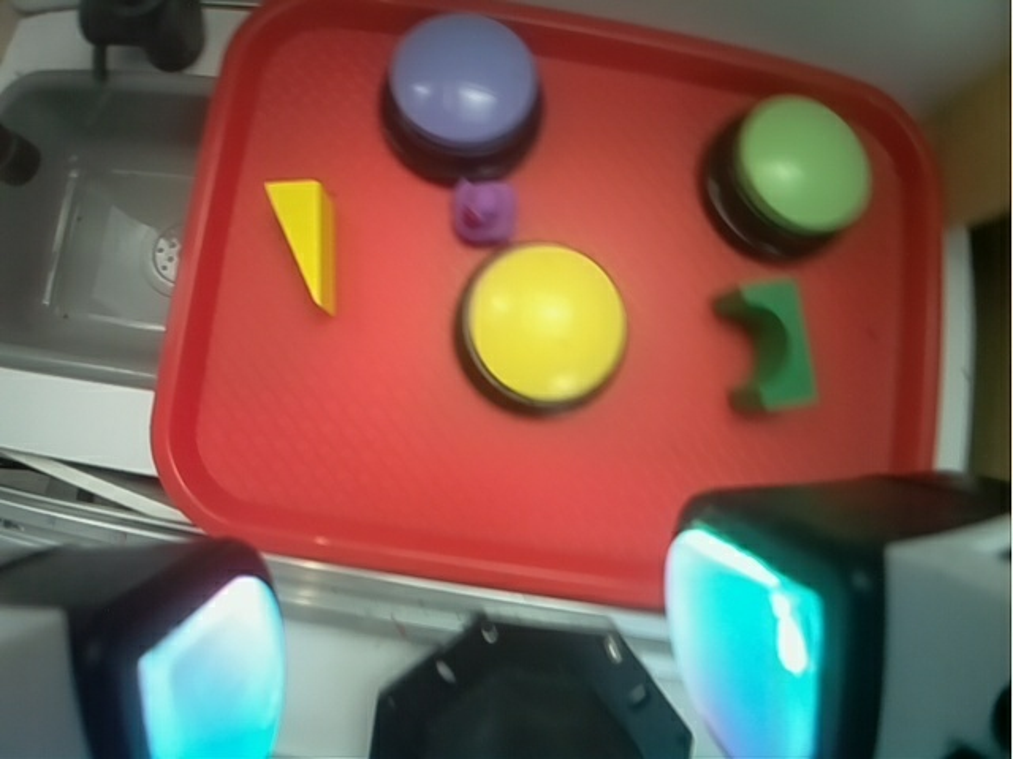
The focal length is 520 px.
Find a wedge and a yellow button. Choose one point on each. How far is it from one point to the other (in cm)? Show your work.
Wedge: pixel (309, 237), depth ≈ 24.1 cm
Yellow button: pixel (543, 321), depth ≈ 24.2 cm
Difference in the image plane ≈ 11.6 cm
Depth difference = 24.2 - 24.1 = 0.1 cm
Total distance = √(difference in the image plane² + depth difference²) = √(11.6² + 0.1²) = 11.6 cm
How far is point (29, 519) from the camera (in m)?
0.255
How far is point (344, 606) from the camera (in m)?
0.258
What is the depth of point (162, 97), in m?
0.296
